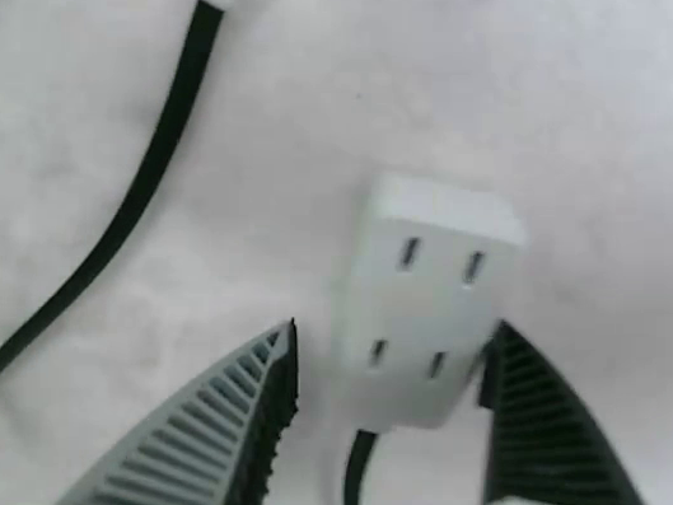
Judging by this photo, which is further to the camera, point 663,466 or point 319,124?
point 663,466

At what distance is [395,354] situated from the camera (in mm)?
114

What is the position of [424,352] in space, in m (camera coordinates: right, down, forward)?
(0.017, 0.020, 0.114)

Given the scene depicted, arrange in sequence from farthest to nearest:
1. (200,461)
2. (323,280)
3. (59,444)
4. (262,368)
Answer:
(59,444) > (323,280) > (262,368) > (200,461)

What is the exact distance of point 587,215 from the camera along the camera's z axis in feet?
0.398

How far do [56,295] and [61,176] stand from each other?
28mm

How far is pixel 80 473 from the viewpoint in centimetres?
15.4

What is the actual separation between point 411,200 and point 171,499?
0.064 metres

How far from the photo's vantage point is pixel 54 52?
112mm

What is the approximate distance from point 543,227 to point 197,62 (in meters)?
0.079

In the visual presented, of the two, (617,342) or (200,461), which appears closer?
(200,461)

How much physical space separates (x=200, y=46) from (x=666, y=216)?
101 millimetres

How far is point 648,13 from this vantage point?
0.106 m

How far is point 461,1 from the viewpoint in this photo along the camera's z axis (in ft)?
0.349

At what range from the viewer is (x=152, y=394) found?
0.143m

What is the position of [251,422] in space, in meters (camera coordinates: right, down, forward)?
(-0.014, 0.028, 0.097)

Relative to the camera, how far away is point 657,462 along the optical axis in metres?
0.145
